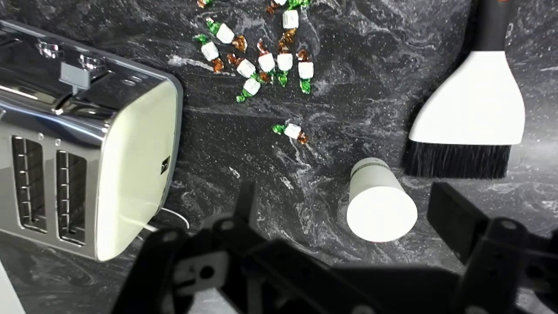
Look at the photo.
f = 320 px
How far is the point at [324, 250] from me, looking through this camera (mm)? Tell me briefly. Answer: Close to 585 mm.
Please compare the point at [512, 146] and the small white cylindrical paper cup near [379, 200] and say which is nearer to the camera. Tell me briefly. Answer: The small white cylindrical paper cup near [379, 200] is closer to the camera.
Distance of the point at [495, 191] from the lens (mm)? Tell me briefly. Answer: 506 mm.
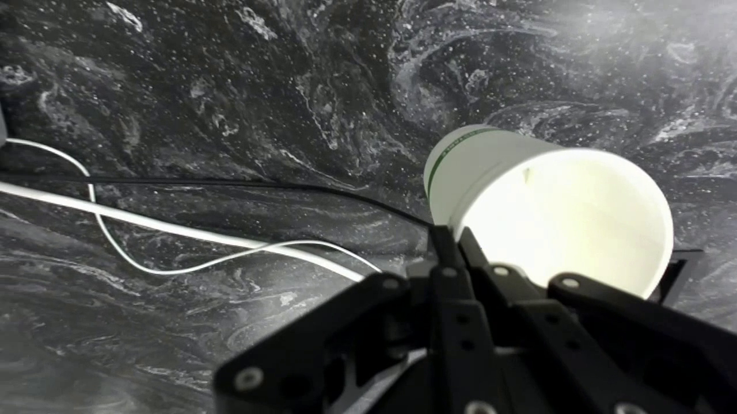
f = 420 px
How far is the point at [133, 107] from me, looking through this camera (mm)? Tell me briefly. Answer: Close to 326 mm.
Distance of the point at [565, 106] from the lens (mm)? Tell me briefly. Answer: 323 mm.
